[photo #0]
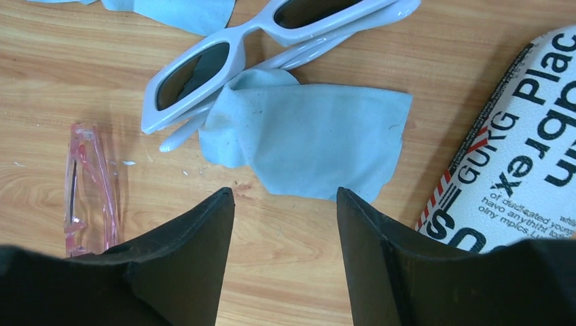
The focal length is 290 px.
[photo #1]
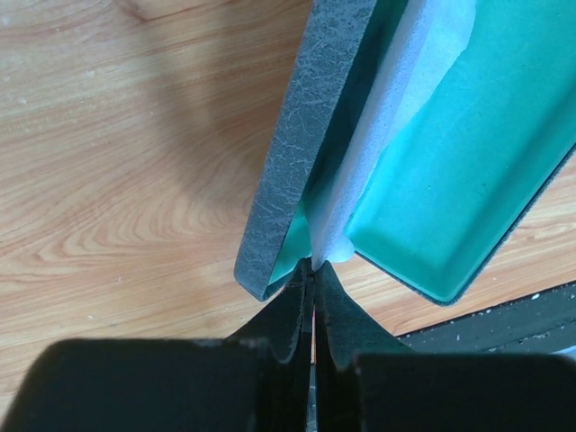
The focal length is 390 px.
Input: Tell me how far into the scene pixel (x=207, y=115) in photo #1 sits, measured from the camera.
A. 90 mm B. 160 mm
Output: B
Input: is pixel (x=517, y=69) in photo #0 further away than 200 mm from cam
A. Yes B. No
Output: B
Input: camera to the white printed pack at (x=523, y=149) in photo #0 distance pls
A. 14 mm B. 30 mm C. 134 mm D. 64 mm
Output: C
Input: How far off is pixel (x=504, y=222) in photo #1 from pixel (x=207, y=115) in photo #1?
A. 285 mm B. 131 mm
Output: B
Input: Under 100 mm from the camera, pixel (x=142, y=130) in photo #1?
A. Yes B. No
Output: B
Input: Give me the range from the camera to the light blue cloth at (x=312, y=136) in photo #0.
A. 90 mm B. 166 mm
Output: B
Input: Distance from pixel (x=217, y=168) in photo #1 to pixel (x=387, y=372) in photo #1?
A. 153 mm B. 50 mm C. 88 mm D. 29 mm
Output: A
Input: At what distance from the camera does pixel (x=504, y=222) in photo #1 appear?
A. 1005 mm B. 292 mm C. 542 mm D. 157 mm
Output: D
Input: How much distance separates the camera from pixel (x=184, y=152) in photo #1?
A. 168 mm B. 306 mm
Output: A
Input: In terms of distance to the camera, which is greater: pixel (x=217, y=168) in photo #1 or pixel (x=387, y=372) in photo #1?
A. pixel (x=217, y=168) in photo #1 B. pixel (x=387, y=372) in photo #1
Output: A
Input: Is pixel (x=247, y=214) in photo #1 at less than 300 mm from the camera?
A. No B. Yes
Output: B
